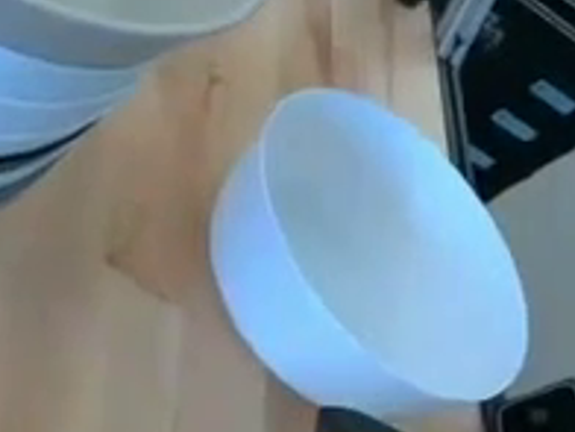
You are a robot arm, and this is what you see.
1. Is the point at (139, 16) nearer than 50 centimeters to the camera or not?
Yes.
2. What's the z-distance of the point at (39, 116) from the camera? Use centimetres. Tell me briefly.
From the viewpoint of this photo, the point at (39, 116) is 24.5 centimeters away.
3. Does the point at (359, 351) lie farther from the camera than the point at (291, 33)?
No.
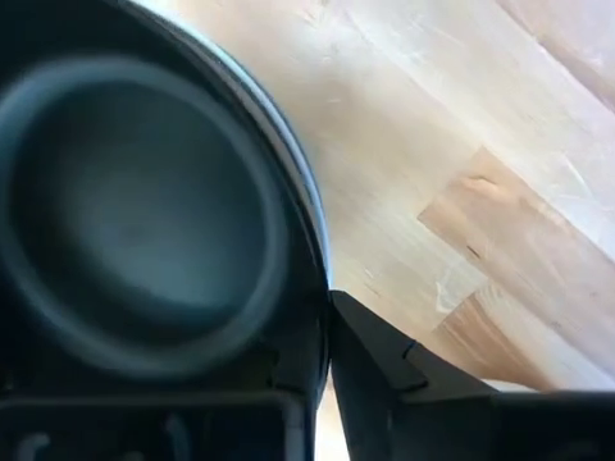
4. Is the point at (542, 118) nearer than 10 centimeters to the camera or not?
No.
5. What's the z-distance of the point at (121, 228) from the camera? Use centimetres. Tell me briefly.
From the viewpoint of this photo, the point at (121, 228) is 14.3 centimeters away.
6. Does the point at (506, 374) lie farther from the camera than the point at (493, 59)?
Yes.
